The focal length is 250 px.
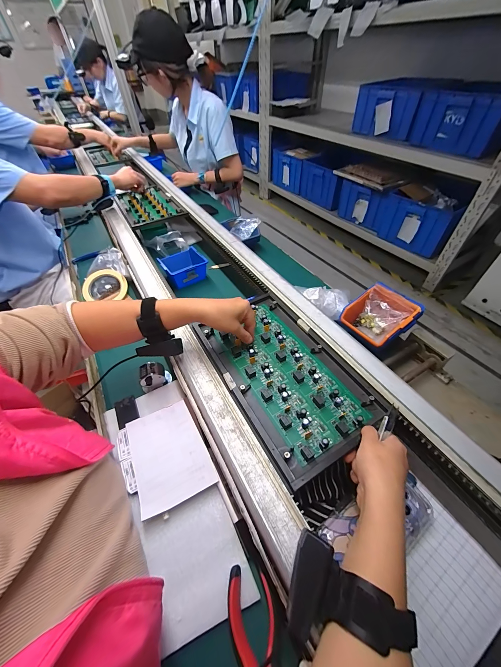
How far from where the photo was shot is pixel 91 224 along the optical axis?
103.9 centimetres

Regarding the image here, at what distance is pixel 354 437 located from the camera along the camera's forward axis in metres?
0.350

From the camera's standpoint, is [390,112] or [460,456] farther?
[390,112]

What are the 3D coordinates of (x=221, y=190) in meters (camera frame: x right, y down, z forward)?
(-0.148, -0.724, 1.280)

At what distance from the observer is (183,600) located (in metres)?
0.286

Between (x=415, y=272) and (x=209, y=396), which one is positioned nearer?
(x=209, y=396)

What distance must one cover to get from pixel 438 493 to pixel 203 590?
0.359 metres

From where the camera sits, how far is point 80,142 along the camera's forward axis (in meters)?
1.430

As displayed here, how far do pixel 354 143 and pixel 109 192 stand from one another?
204.3cm

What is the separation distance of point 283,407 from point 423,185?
2.251 metres

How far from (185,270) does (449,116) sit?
1.844m

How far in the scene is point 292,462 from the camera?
334 mm

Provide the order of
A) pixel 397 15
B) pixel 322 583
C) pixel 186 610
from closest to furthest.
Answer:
pixel 322 583 < pixel 186 610 < pixel 397 15

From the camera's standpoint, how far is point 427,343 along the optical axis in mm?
549

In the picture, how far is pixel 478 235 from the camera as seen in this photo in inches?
79.04

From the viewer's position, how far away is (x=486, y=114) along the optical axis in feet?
4.402

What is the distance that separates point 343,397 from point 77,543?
352mm

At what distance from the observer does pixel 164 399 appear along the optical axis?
1.454 ft

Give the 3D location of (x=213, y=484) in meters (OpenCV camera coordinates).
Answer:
(-0.051, 0.211, 0.352)

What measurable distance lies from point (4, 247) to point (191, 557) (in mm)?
1032

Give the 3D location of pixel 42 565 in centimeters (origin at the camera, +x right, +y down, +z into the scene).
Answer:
(-15.6, 17.5, 19.0)

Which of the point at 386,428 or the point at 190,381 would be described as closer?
the point at 386,428

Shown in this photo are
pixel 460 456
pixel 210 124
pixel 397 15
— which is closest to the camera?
pixel 460 456
